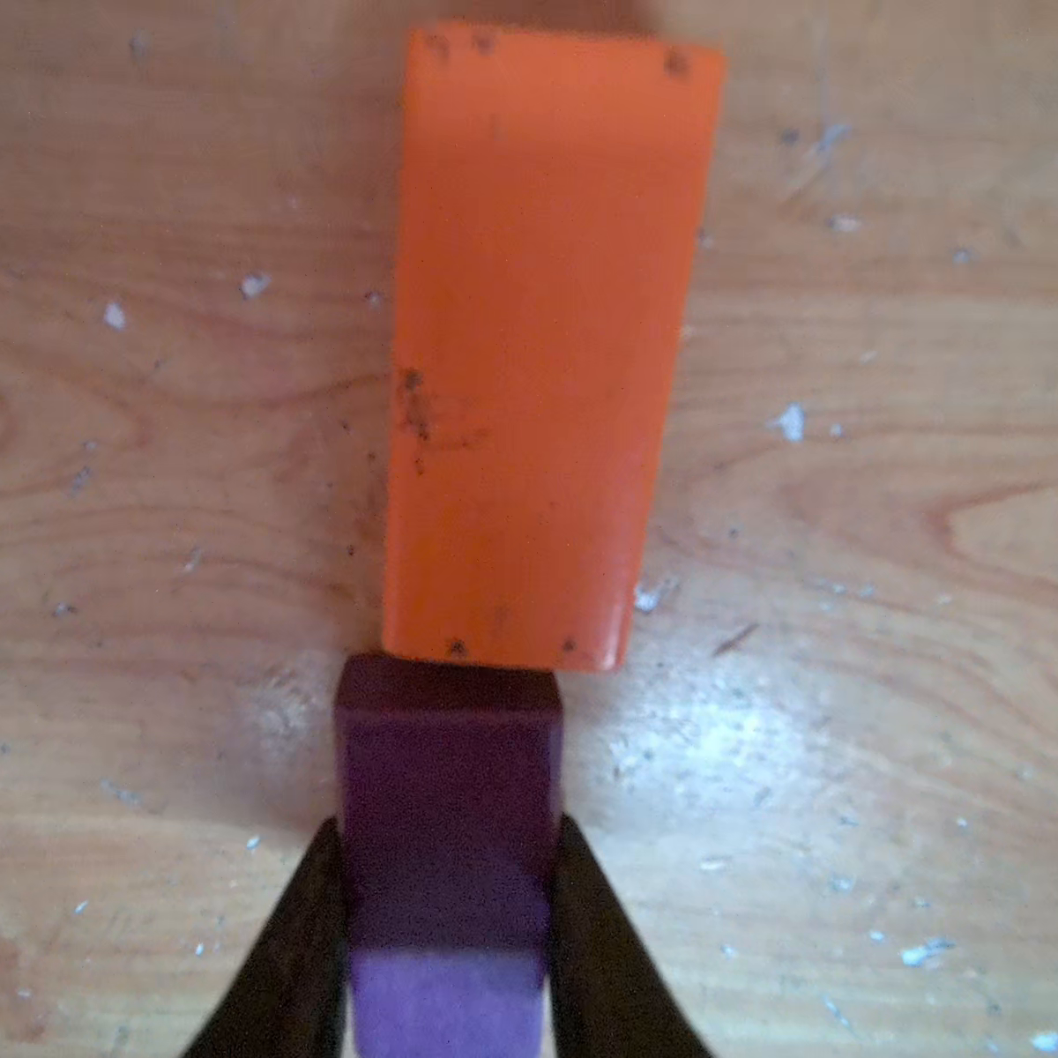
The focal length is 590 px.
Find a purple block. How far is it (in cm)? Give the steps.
Position in the image: (446, 733)
Edges: (344, 856), (552, 856)
Size in pixels = 552 - 344 = 208 px
True size ≈ 2.8 cm
Distance = focal length · true size / size in pixels = 590 · 2.8 / 208 = 7.9 cm
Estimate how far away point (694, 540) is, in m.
0.081
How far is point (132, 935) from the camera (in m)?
0.104
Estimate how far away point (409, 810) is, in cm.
7.7
